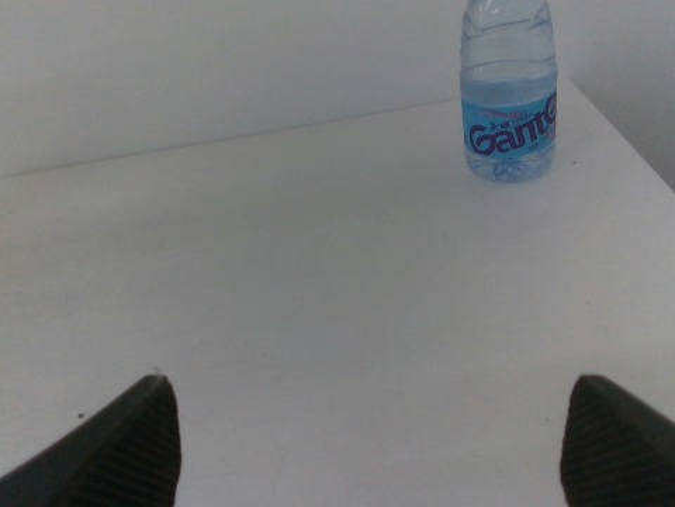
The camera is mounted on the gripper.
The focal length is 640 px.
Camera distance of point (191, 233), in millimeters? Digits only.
483
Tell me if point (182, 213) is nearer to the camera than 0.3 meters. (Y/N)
N
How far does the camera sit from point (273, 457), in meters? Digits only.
0.296
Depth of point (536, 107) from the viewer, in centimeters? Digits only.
43.1
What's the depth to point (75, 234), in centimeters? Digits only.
51.2
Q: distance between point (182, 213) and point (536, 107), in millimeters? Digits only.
279
